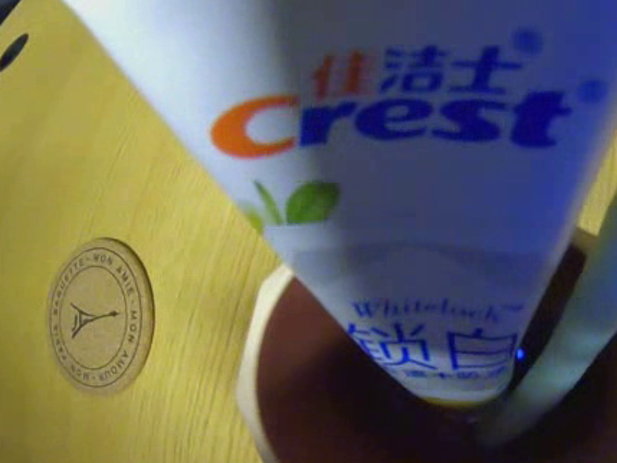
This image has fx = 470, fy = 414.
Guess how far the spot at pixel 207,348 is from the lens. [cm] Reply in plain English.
The z-distance from the camera to the spot at pixel 207,348 is 20.8 cm.
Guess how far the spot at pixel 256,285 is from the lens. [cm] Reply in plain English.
The z-distance from the camera to the spot at pixel 256,285 is 20.6 cm.
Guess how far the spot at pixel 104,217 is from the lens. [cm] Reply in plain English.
The z-distance from the camera to the spot at pixel 104,217 is 25.8 cm.
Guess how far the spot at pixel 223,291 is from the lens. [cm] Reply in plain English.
The z-distance from the camera to the spot at pixel 223,291 is 21.2 cm.
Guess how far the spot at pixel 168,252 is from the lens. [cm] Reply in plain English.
The z-distance from the camera to the spot at pixel 168,252 is 23.1 cm.
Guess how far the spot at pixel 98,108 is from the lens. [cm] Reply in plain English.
The z-distance from the camera to the spot at pixel 98,108 is 29.3 cm.
